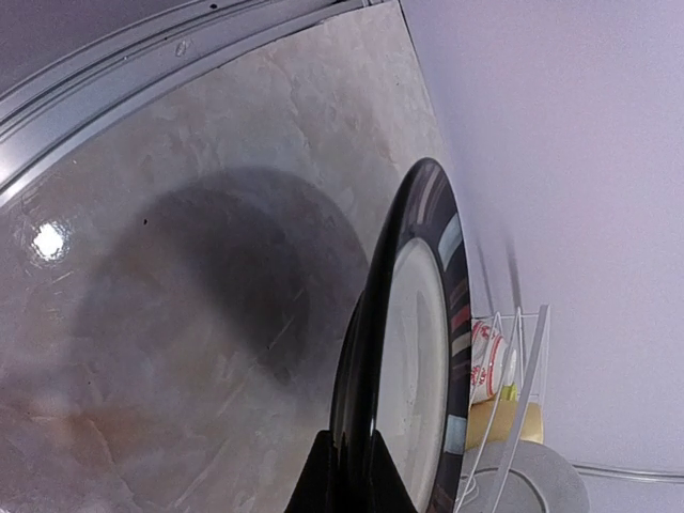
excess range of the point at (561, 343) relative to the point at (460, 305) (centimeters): 32.4
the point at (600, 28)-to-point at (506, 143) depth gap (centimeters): 14.1
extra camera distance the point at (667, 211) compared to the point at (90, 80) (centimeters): 21.6
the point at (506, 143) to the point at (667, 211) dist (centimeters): 22.1
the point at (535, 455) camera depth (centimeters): 33.4
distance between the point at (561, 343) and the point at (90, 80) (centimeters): 68.4
